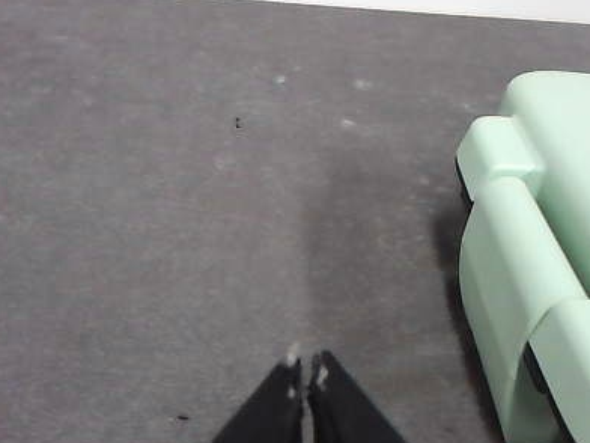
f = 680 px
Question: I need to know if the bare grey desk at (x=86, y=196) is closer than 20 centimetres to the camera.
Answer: no

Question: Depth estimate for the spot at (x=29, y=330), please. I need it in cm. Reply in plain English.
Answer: 28.4 centimetres, roughly.

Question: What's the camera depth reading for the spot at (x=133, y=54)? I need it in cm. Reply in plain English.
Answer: That's 53.6 centimetres.

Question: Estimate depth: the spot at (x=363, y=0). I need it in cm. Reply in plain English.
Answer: 68.5 centimetres.

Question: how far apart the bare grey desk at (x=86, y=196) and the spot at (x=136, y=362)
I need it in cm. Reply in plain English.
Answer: About 12.5 centimetres, straight-line.

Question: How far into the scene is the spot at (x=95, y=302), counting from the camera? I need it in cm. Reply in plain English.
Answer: About 30.0 centimetres from the camera.

